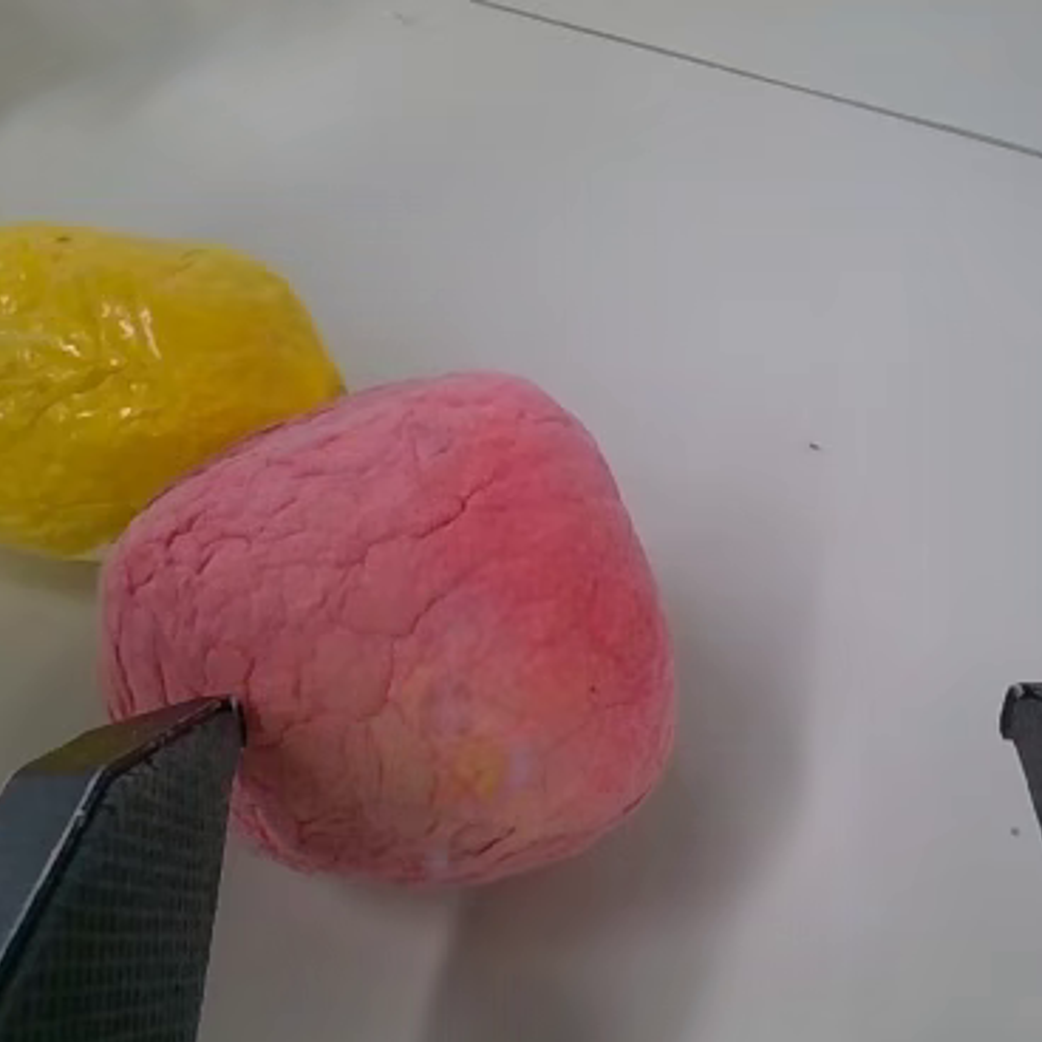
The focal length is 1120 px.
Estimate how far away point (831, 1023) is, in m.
0.135
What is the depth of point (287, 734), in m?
0.104
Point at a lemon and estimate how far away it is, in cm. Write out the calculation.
Position in the image: (7, 383)
Edge pixels: (34, 551), (79, 228)
Size in the image = √((79 - 34)² + (551 - 228)²) = 326 px
True size ≈ 4.4 cm
Depth = focal length · true size / size in the image = 1120 · 4.4 / 326 = 15.1 cm
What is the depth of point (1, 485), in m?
0.144
